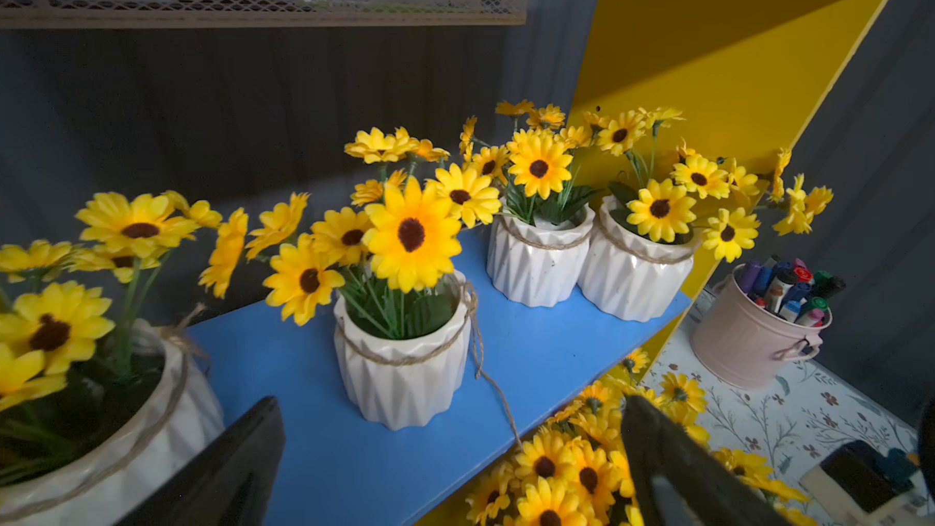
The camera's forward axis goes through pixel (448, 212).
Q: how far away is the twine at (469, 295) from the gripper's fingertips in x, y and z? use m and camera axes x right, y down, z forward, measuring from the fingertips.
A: (0.012, -0.002, 0.129)
